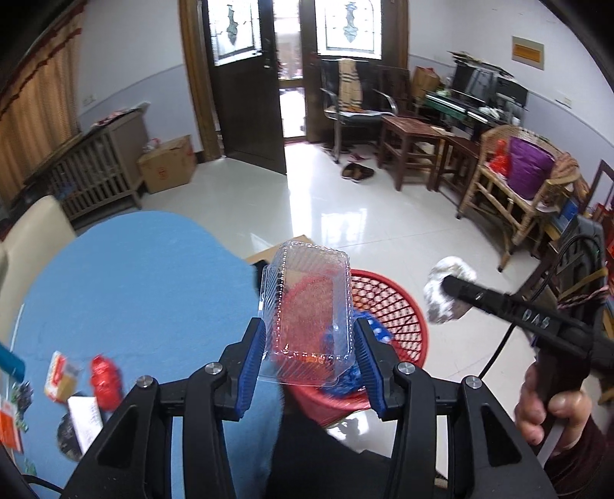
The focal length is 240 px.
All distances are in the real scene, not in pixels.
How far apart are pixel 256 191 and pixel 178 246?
4.478 feet

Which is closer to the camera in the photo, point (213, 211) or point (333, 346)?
point (333, 346)

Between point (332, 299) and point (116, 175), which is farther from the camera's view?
point (116, 175)

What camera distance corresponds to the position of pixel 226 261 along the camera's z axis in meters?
0.376

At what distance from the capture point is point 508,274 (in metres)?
1.023

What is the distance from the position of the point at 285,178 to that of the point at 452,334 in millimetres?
1570

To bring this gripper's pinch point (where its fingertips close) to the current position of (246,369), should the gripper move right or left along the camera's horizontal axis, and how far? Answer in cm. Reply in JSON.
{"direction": "left", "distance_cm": 2.2}

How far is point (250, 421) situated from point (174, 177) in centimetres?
216.9

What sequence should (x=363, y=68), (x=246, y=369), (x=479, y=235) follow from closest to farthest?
(x=246, y=369), (x=479, y=235), (x=363, y=68)

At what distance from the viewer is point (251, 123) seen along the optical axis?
1.669 meters

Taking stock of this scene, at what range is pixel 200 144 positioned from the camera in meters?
2.023

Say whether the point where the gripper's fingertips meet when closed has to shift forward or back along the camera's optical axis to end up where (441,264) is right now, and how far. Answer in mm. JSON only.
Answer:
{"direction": "forward", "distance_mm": 52}

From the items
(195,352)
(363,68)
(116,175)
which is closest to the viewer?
(195,352)

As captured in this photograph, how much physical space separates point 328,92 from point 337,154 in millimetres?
569

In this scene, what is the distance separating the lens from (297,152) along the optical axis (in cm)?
214.9

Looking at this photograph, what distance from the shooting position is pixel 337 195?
1.572m

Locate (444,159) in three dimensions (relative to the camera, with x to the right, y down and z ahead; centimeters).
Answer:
(102.8, -78.2, 141.6)

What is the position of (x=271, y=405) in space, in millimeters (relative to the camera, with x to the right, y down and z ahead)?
(-41, 166, 238)

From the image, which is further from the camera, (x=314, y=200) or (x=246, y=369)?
(x=314, y=200)

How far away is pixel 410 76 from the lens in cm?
169.9

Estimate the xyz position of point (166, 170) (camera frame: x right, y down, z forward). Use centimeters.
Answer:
(-125.3, -83.5, 171.3)

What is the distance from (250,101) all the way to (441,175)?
160.9 cm

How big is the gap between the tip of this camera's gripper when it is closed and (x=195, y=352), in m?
0.215

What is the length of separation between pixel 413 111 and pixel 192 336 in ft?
8.874

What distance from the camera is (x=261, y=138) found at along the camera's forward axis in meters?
1.717

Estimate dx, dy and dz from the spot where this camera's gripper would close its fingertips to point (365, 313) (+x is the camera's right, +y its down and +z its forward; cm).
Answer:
(11.2, 6.0, 30.2)

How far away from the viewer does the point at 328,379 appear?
0.124 m
